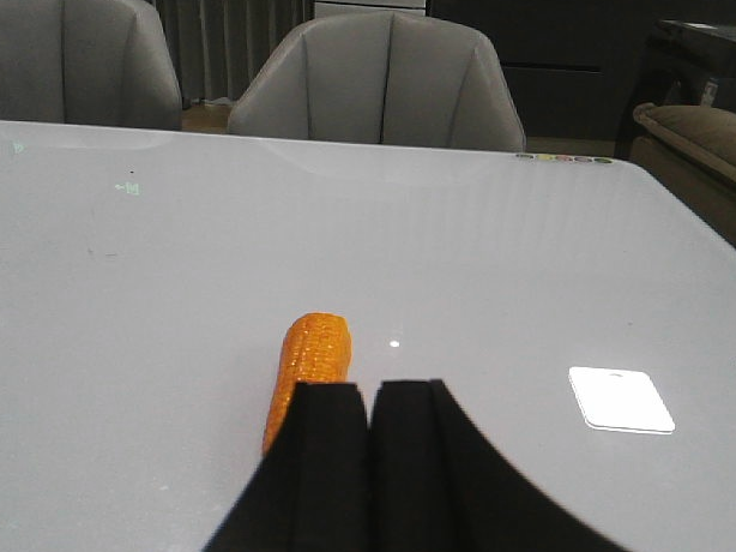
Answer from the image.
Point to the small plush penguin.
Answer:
I can't find the small plush penguin in this picture.
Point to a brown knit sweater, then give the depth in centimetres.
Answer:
I'd need a view that shows the brown knit sweater, and this one doesn't.
Of pixel column 458, row 91 and pixel column 468, row 281, which has the smaller depth? Use a full sentence.
Answer:
In this photo, of pixel column 458, row 91 and pixel column 468, row 281, the one closer to the camera is pixel column 468, row 281.
